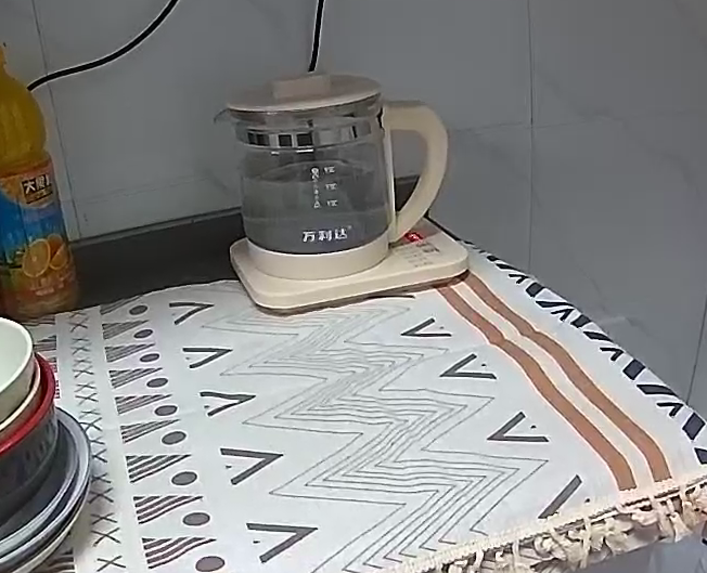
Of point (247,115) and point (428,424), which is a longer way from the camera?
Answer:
point (247,115)
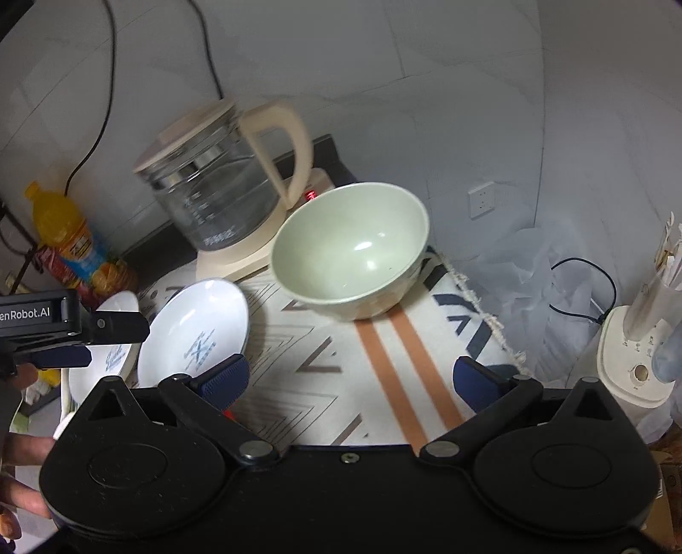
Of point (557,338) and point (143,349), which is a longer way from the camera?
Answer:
point (557,338)
